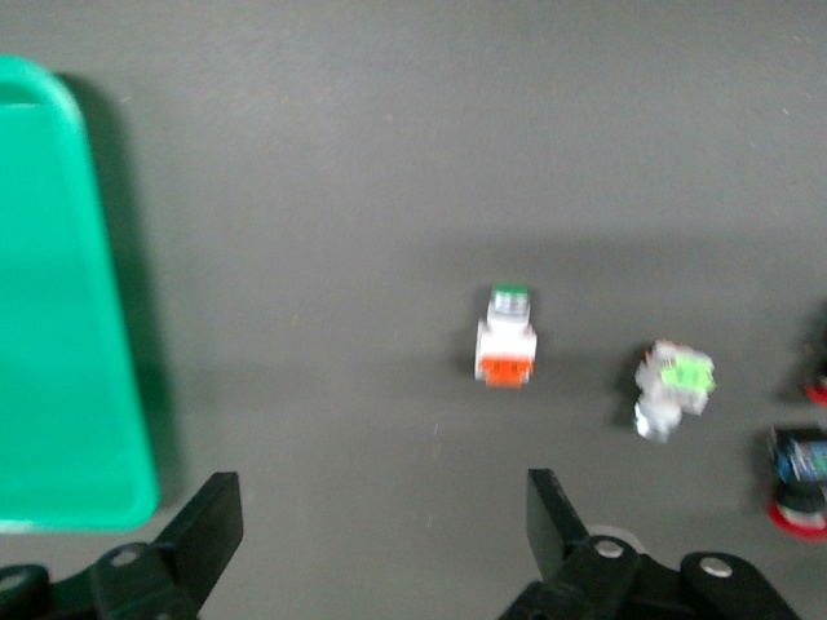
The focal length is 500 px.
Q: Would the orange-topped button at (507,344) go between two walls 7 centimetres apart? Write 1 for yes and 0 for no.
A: 1
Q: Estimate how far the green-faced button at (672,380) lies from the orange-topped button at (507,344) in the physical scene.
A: 11.4 centimetres
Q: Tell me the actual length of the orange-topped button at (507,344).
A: 6.7 centimetres
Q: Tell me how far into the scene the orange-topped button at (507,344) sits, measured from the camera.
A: 32.9 centimetres
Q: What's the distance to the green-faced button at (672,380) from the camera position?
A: 33.2 centimetres
